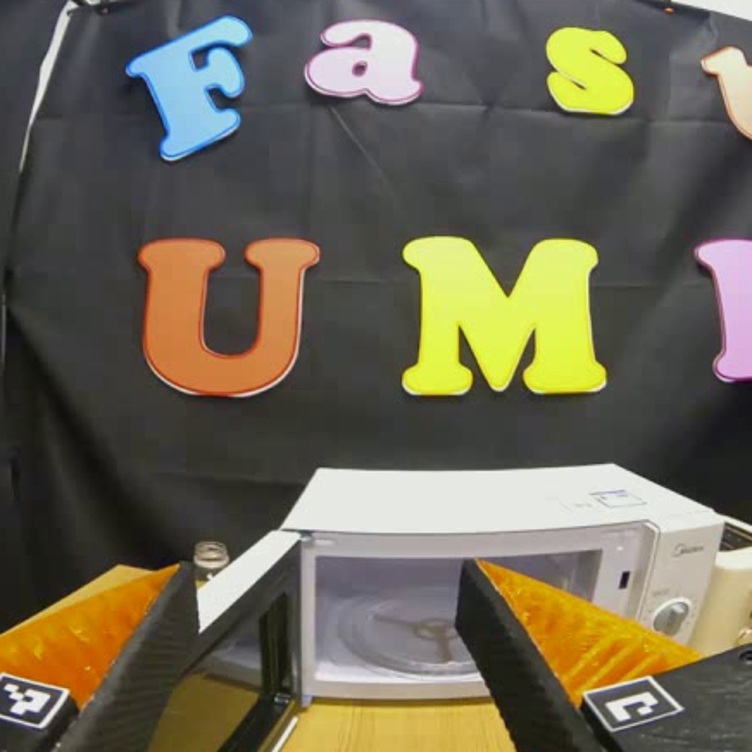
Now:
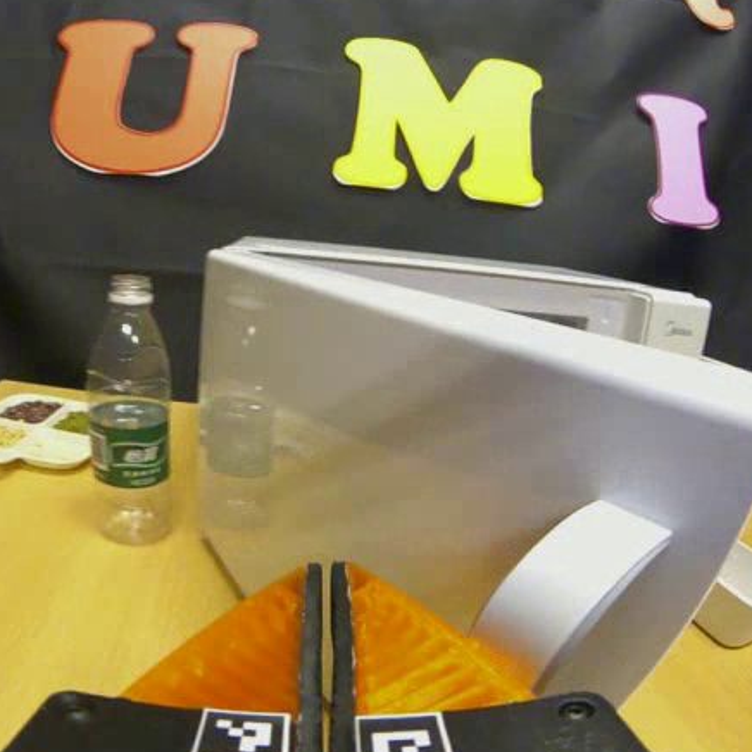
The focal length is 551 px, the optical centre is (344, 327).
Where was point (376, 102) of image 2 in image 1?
[438, 307]
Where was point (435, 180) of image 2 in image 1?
[500, 380]
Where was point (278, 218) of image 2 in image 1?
[359, 431]
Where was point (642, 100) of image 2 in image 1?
[700, 252]
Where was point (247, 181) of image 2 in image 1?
[326, 396]
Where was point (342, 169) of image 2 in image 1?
[411, 380]
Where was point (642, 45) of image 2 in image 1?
[693, 186]
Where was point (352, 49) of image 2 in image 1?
[410, 252]
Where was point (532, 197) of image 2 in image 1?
[596, 381]
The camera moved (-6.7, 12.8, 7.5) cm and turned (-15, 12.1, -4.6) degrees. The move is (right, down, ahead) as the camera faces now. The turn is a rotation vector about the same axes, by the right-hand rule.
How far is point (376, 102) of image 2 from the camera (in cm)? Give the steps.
Match in image 1: (438, 307)
Lens distortion: too large to triangulate
Estimated depth ≈ 79.6 cm
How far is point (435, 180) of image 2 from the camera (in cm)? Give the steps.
Match in image 1: (500, 380)
Lens distortion: too large to triangulate
Estimated depth ≈ 83.2 cm
